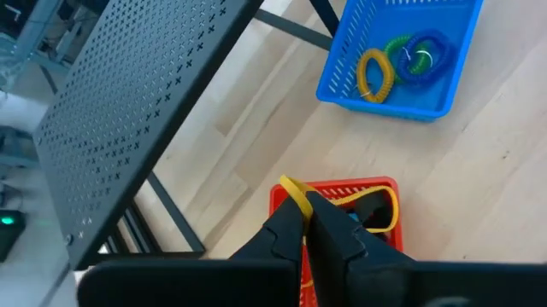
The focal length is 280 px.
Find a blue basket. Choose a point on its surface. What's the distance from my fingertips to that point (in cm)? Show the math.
Where the fingertips would meet: pixel (301, 204), depth ≈ 11.0 cm
Blue basket: pixel (377, 20), depth ≈ 31.1 cm
Forward = object depth - fingertip depth = 31.1 - 11.0 = 20.1 cm
Right of the fingertips ≈ 10.5 cm
Down from the fingertips ≈ -17.3 cm
Straight-line distance = √(forward² + right² + down²) = √(20.1² + 10.5² + (-17.3)²) = 28.5 cm
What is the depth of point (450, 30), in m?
0.270
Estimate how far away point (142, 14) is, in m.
0.281
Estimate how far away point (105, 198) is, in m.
0.234
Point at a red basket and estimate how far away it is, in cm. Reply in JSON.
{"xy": [337, 188], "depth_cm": 24.1}
